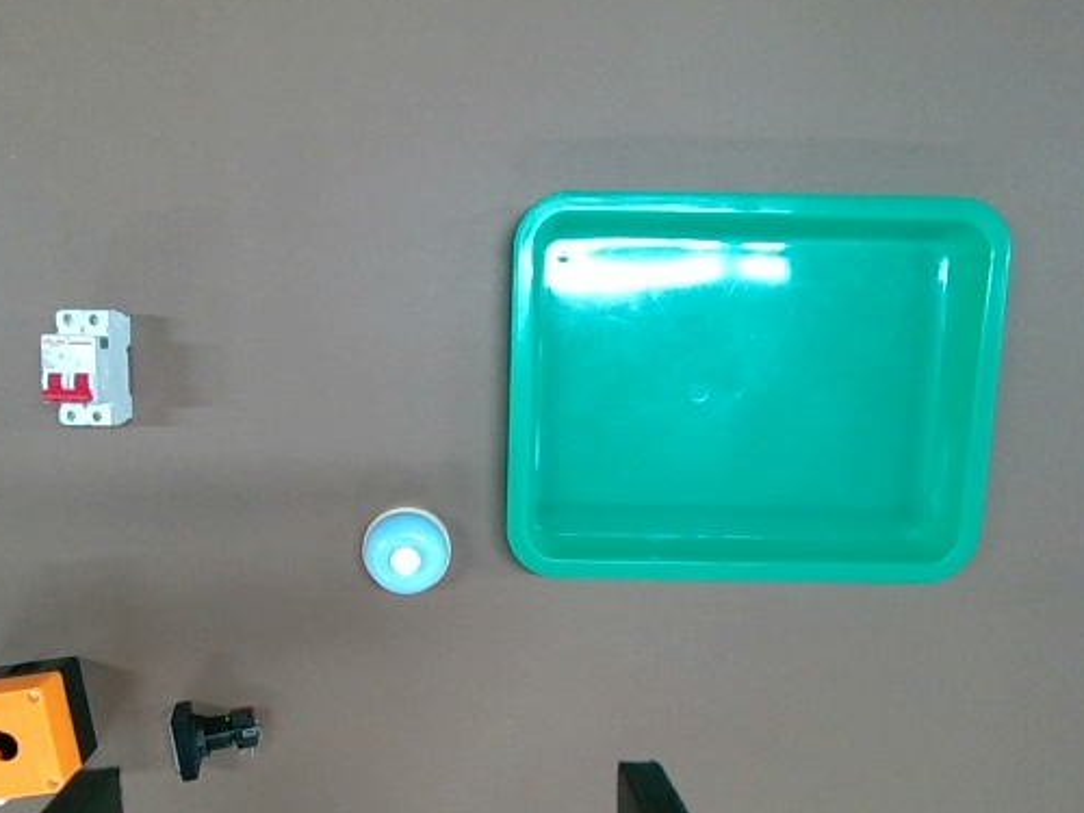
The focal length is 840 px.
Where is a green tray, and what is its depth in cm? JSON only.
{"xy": [755, 378], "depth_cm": 60.2}
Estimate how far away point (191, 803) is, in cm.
65.8
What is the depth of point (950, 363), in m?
0.592
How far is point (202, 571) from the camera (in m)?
0.630
